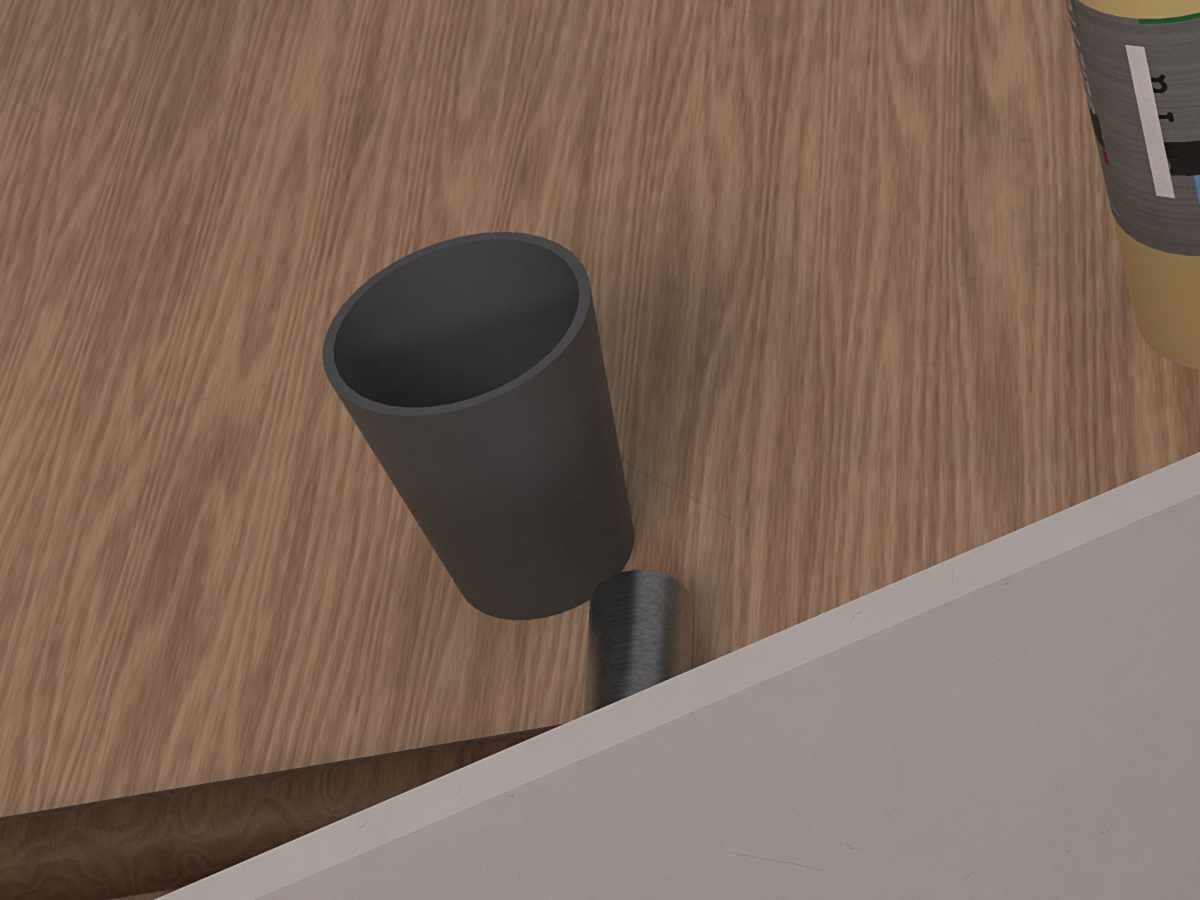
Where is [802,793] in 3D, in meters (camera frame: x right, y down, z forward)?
(0.042, 0.071, 0.714)

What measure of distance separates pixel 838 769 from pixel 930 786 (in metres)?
0.023

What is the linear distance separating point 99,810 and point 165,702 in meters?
0.067

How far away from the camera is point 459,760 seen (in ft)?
2.748

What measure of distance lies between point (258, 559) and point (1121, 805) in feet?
0.983

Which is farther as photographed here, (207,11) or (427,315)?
(207,11)

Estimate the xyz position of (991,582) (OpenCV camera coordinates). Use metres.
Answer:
(0.079, 0.027, 0.696)

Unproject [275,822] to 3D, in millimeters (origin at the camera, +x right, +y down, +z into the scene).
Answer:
(-80, 91, 844)

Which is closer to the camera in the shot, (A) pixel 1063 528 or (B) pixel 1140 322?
(A) pixel 1063 528

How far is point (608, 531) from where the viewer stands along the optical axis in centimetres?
89.9

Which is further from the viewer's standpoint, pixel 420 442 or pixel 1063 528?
pixel 420 442

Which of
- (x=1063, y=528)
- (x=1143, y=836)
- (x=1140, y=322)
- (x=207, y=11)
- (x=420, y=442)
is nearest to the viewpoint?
(x=1063, y=528)

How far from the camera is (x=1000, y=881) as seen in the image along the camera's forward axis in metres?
0.747

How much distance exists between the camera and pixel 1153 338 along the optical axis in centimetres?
91.7

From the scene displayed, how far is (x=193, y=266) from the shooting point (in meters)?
1.071

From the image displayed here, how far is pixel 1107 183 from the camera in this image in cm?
89.4

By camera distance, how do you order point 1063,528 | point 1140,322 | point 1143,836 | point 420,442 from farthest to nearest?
point 1140,322 → point 420,442 → point 1143,836 → point 1063,528

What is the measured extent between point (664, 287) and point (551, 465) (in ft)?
0.468

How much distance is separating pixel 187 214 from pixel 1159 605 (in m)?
0.466

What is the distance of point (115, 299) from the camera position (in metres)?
1.069

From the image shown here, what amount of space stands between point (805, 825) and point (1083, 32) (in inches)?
9.44

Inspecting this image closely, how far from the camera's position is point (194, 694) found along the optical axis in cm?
92.1

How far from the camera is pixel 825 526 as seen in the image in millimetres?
903
